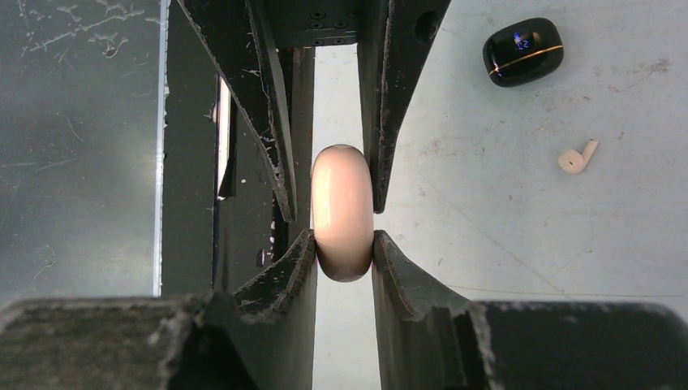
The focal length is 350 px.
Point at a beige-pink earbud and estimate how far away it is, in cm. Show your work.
Pixel: (574, 160)
Opposite edges: (561, 167), (594, 151)
Size in pixels = sqrt((594 - 561)^2 + (167 - 151)^2) = 37 px
Actual size: about 2.7 cm
Distance from the camera = focal length * actual size / size in pixels = 350 * 2.7 / 37 = 25.5 cm
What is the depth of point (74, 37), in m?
0.371
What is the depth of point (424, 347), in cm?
4.9
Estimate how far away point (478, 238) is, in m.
0.282
